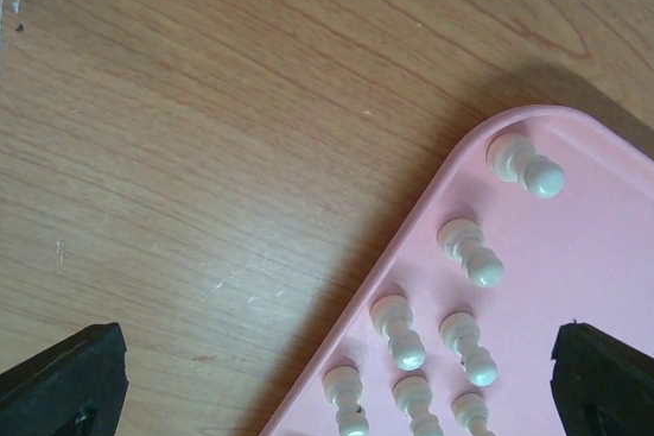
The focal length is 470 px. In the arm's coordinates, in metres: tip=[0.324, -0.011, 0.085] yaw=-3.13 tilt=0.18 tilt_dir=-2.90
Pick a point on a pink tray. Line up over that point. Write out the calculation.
Pink tray: at (618, 254)
Where the gripper would land: (302, 206)
Gap right in the picture ≈ 0.129 m
Gap up in the picture ≈ -0.030 m
Picture right, in the arm's axes = (cos(yaw), sin(yaw)) = (cos(-3.13), sin(-3.13)) = (-1.000, -0.012)
Picture up, in the arm's axes = (-sin(yaw), cos(yaw)) = (0.012, -1.000)
Move = gap right × picture right + gap up × picture up = 0.129 × (-1.000, -0.012) + (-0.030) × (0.012, -1.000) = (-0.129, 0.028) m
Goal = tip + move = (0.324, -0.011) + (-0.129, 0.028) = (0.195, 0.017) m
Distance to move = √((-0.129)² + 0.028²) = 0.132 m
Lined up already (within 0.02 m)? 0.132 ≥ 0.02, so no
